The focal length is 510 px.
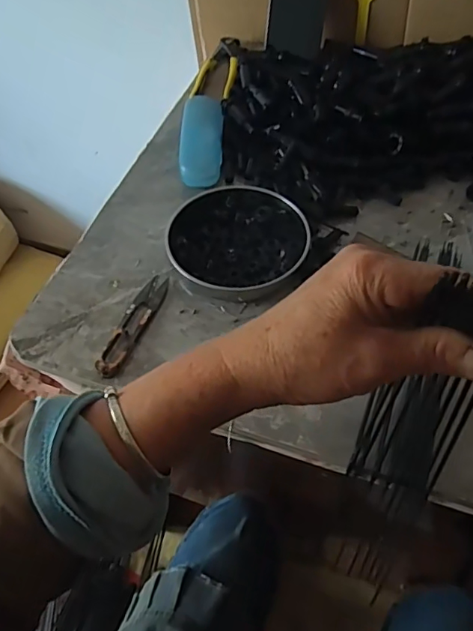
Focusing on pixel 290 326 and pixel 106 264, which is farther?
pixel 106 264

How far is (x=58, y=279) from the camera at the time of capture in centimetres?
52.4

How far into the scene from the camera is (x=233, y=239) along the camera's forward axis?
534 mm

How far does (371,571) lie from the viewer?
101.8cm

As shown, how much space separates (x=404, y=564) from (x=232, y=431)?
0.808 metres

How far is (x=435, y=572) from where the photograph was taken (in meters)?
1.092

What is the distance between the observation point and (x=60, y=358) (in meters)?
0.460

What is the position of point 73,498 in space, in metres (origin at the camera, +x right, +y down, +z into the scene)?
(-0.074, 0.083, 0.233)

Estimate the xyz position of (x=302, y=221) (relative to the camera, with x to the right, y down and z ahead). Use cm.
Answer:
(6.8, -9.7, 53.3)

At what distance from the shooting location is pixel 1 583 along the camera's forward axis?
234mm

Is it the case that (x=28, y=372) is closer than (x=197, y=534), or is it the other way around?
(x=28, y=372)

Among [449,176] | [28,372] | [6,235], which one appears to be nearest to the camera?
[28,372]

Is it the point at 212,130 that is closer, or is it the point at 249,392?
the point at 249,392

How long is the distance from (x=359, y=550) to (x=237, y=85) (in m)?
0.882

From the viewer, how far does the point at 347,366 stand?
23.2 centimetres

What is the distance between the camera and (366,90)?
0.642m

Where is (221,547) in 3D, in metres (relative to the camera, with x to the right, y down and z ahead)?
(-0.017, 0.264, 0.586)

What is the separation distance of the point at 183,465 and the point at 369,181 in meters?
0.762

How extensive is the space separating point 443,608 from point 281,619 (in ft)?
1.818

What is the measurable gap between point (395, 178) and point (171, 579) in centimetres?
51.2

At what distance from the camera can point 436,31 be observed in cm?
72.4

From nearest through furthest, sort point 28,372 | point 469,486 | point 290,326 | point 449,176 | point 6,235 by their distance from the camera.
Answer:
point 290,326 < point 469,486 < point 28,372 < point 449,176 < point 6,235

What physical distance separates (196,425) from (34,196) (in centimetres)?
135.8
